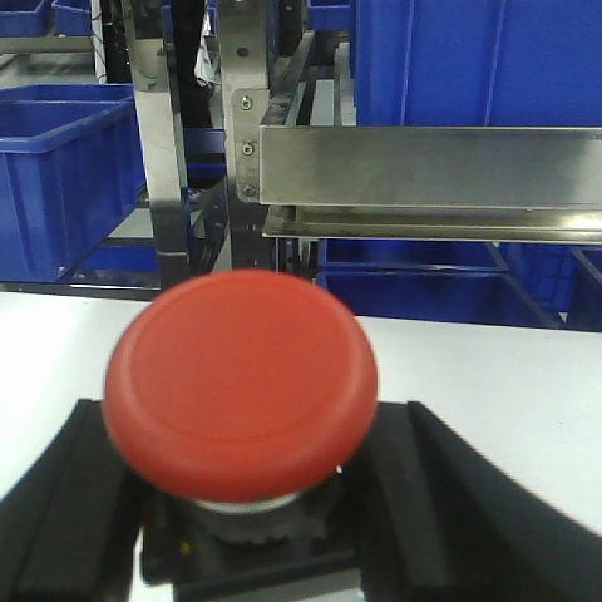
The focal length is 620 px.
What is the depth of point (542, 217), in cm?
52.9
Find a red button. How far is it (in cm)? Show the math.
Pixel: (242, 385)
Edges: (105, 386), (376, 386)
Size in pixels = 376 − 105 = 271 px
Physical size ≈ 3.9 cm
Depth = focal length × physical size ÷ size in pixels = 620 × 3.9 ÷ 271 = 8.9 cm
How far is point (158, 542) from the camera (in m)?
0.097
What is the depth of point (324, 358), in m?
0.091
